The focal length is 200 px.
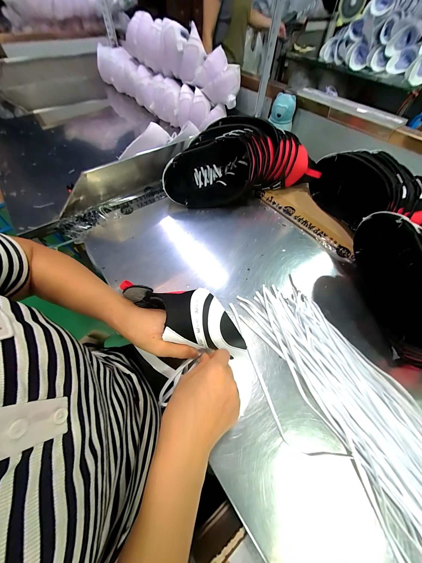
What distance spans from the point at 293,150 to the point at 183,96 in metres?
0.523

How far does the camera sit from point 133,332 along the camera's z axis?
0.260m

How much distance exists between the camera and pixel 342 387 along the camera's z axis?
0.321 m

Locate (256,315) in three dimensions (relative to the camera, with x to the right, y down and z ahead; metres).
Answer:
(0.092, 0.069, 0.400)

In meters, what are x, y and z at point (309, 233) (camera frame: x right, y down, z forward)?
(0.264, -0.130, 0.531)

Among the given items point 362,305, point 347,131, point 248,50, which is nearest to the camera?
point 362,305

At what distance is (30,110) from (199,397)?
1828 millimetres

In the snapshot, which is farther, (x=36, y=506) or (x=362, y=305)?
(x=362, y=305)

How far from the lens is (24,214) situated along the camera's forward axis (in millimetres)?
577

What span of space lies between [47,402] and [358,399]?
0.408 m

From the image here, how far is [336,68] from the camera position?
5.383 feet

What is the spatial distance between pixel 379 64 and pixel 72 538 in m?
2.580

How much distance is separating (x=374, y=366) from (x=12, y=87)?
2010 millimetres

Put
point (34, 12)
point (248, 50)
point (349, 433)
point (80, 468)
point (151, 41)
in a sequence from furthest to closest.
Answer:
point (248, 50), point (34, 12), point (151, 41), point (349, 433), point (80, 468)

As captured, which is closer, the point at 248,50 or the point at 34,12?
the point at 34,12

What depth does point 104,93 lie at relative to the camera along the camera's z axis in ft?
4.098

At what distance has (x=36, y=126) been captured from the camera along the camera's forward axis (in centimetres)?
122.8

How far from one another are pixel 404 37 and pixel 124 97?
199.4 cm

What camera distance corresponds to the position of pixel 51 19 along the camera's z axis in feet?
3.479

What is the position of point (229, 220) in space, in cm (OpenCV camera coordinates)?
(5.5, -17.7, 57.3)

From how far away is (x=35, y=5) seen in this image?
101.3cm

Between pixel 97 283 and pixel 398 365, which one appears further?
pixel 398 365

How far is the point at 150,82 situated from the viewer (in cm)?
85.7
